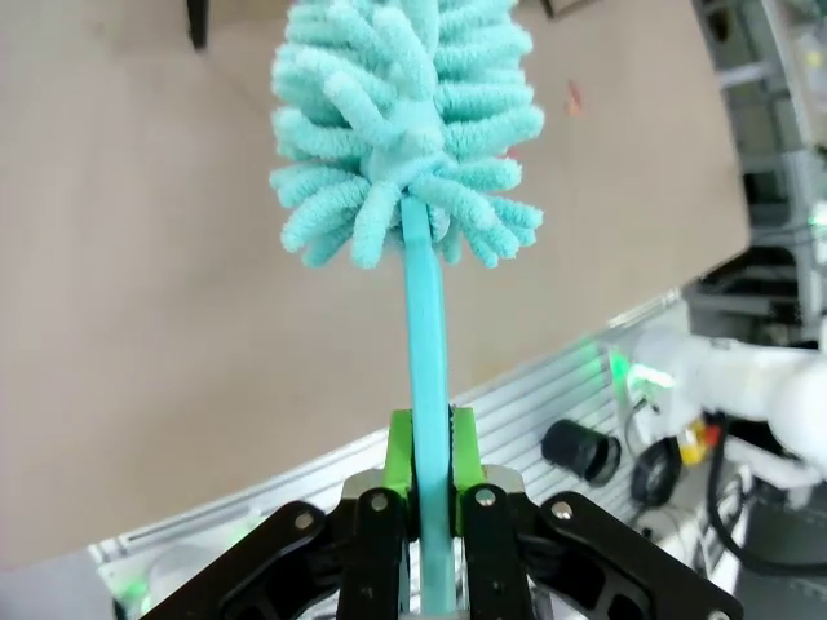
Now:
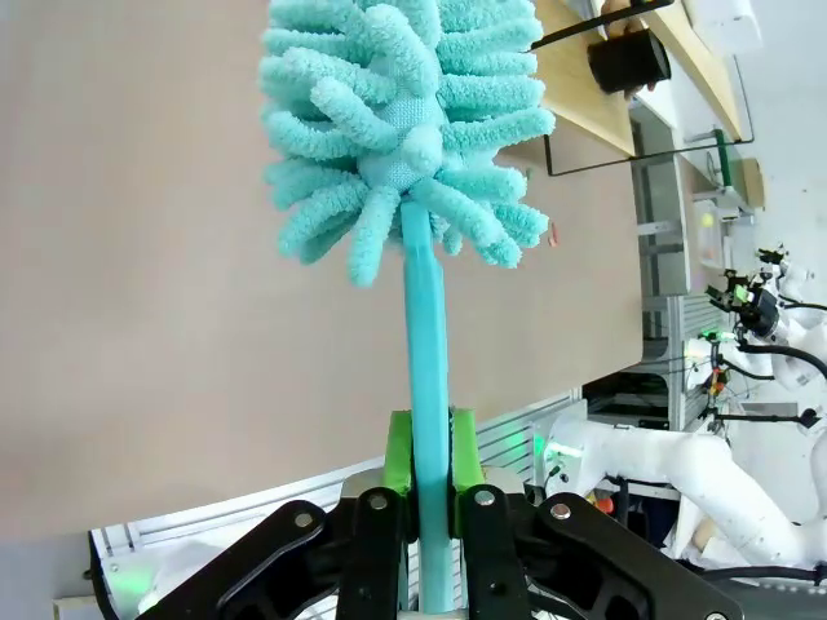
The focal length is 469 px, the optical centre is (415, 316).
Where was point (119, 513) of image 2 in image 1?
[52, 548]
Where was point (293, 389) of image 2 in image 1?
[180, 407]
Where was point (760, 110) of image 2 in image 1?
out of view
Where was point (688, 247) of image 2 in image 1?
[797, 91]
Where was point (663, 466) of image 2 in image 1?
[768, 403]
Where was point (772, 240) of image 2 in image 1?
out of view
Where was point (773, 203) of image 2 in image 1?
out of view
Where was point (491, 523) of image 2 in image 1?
on the gripper
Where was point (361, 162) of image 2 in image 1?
moved
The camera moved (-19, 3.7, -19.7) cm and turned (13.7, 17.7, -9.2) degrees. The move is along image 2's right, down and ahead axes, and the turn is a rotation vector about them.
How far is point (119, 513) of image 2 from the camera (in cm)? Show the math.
Same point in image 1: (52, 548)
Lens distortion: too large to triangulate
Depth: about 32.9 cm
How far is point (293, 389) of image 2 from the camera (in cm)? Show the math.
Same point in image 1: (180, 407)
Lens distortion: too large to triangulate
Depth: about 45.4 cm
